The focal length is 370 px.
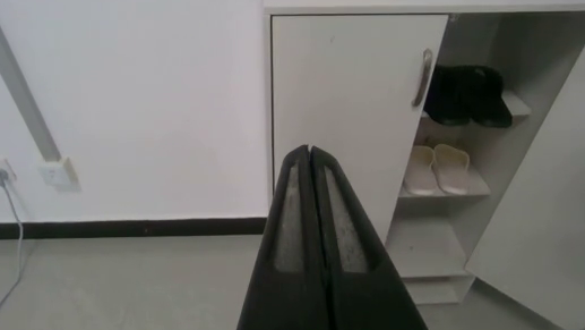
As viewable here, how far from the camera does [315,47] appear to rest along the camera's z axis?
1.600 feet

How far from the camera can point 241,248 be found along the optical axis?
3.430ft

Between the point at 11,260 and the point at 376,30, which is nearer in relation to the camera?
the point at 376,30

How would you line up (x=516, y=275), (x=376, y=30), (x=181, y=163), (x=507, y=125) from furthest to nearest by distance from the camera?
(x=181, y=163), (x=516, y=275), (x=507, y=125), (x=376, y=30)

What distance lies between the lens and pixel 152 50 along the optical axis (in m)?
0.742

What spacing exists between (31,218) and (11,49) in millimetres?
506

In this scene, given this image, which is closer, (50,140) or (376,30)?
(376,30)

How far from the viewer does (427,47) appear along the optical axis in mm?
508

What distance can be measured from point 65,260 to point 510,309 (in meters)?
1.203

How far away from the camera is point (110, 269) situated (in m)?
0.985

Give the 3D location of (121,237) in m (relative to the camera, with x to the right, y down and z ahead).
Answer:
(-0.503, 0.213, 1.057)

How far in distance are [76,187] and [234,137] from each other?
0.451 meters

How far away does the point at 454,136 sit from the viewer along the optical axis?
2.964ft

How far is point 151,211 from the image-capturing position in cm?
101.2

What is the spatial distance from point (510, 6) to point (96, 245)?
1103 mm

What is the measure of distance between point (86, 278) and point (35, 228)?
0.228 metres

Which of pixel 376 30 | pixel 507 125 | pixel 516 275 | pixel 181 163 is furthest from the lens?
pixel 181 163

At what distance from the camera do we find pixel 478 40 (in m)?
0.776

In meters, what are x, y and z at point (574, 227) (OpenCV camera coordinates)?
(0.496, 0.110, 0.662)

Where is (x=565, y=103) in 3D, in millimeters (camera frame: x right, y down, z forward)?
(420, -94, 584)

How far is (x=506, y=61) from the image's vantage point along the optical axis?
0.731m

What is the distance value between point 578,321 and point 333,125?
2.113 ft

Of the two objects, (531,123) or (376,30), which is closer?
(376,30)
